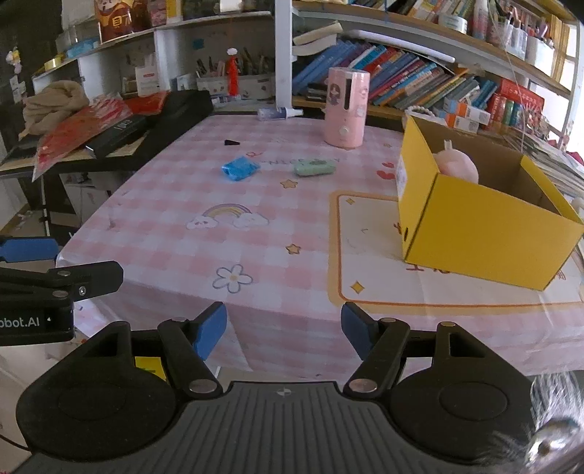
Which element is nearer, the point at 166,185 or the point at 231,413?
the point at 231,413

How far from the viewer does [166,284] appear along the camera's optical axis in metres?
0.27

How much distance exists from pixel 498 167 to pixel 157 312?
56.5 centimetres

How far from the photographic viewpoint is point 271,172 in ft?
1.45

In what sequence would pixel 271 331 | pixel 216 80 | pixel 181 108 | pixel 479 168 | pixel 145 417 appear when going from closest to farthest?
pixel 145 417
pixel 271 331
pixel 479 168
pixel 181 108
pixel 216 80

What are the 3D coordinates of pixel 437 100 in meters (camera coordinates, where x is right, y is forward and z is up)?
(0.453, 0.626, 0.418)

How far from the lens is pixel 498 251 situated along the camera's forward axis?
237 millimetres

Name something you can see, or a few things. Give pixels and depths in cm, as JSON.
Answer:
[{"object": "pink round toy", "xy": [456, 166], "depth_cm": 27.1}, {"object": "yellow box", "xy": [485, 233], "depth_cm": 23.1}, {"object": "tall pink canister", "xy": [347, 107], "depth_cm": 46.6}]

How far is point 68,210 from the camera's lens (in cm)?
139.0

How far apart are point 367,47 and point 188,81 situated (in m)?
0.61

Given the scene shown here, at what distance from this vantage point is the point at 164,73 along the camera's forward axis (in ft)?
2.35

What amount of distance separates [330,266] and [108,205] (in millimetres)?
356

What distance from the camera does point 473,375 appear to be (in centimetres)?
5.2

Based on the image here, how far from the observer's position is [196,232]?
32.9 cm

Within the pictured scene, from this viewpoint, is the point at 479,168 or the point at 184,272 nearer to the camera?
the point at 184,272

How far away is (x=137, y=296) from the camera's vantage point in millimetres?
278

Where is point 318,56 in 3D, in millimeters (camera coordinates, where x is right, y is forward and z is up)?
(101, 632, 521)

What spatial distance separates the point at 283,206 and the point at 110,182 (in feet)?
3.36
